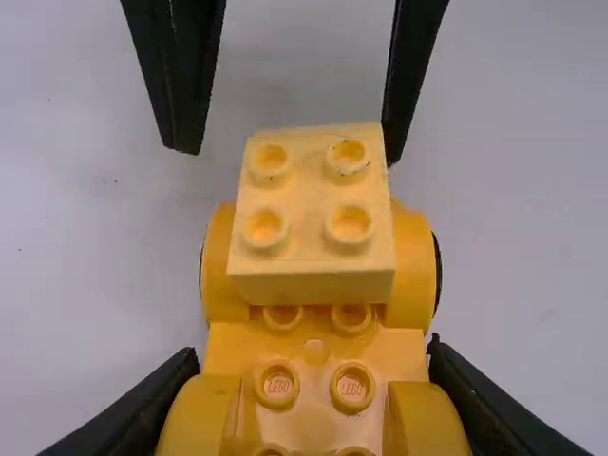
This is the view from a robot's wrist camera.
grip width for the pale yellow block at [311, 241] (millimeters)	32
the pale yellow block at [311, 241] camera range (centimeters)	7.2
